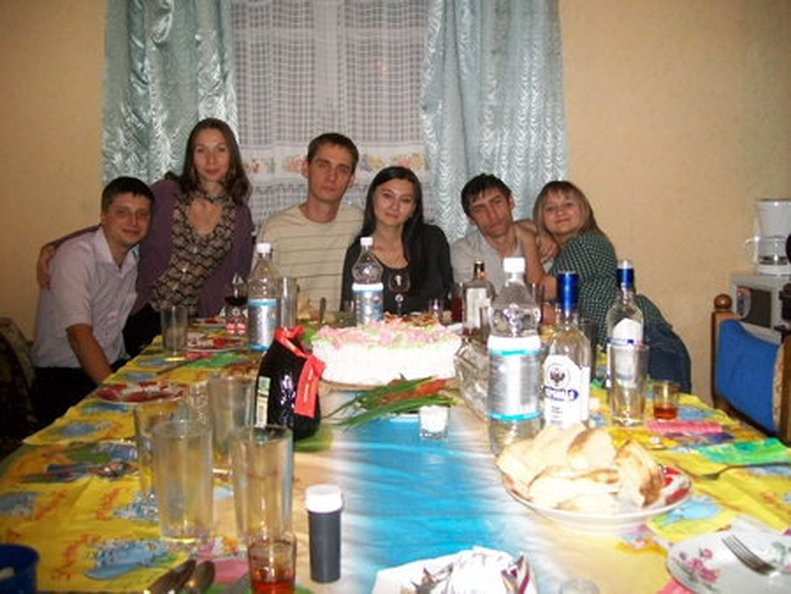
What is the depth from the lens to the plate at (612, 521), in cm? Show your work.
Opposite edges: (511, 496), (691, 486)
True size across the view ≈ 23.9 cm
Size in pixels = √((691 − 511)² + (496 − 486)²) = 180 px
Focal length ≈ 780 px
Depth = focal length × true size ÷ size in pixels = 780 × 23.9 ÷ 180 = 103.6 cm
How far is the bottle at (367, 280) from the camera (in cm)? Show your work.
Opposite edges: (366, 236), (366, 325)
True size across the view ≈ 24.7 cm
Size in pixels = 325 − 236 = 89 px
Depth = focal length × true size ÷ size in pixels = 780 × 24.7 ÷ 89 = 216.5 cm
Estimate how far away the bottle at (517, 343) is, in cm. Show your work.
Opposite edges: (512, 256), (515, 441)
True size across the view ≈ 30.1 cm
Size in pixels = √((515 − 512)² + (441 − 256)²) = 185 px
Depth = focal length × true size ÷ size in pixels = 780 × 30.1 ÷ 185 = 126.9 cm
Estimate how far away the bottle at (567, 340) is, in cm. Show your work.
Opposite edges: (567, 271), (567, 427)
True size across the view ≈ 27.3 cm
Size in pixels = 427 − 271 = 156 px
Depth = focal length × true size ÷ size in pixels = 780 × 27.3 ÷ 156 = 136.5 cm
